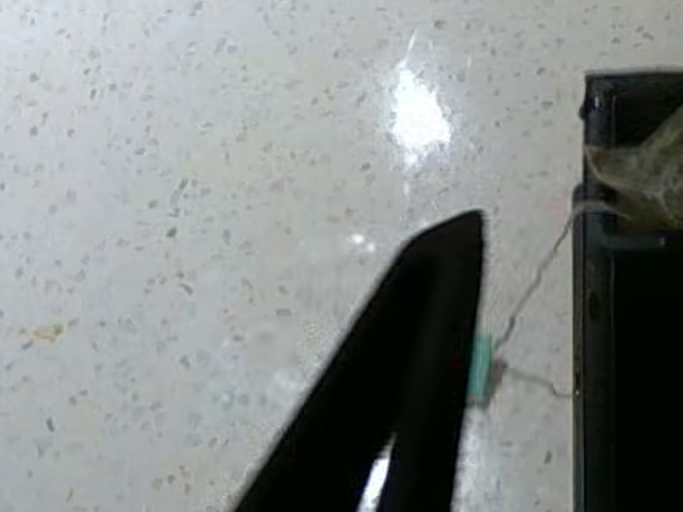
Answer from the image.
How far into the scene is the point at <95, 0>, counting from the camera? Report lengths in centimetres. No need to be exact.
The point at <95, 0> sits about 40 centimetres away.

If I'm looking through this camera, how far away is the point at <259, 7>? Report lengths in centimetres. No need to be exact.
Its depth is about 38 centimetres.

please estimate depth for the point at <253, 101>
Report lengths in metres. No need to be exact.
It's roughly 0.36 metres from the lens.

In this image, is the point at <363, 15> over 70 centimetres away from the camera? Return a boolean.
false

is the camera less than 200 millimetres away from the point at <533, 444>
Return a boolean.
false

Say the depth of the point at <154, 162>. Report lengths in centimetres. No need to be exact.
Its depth is about 36 centimetres.

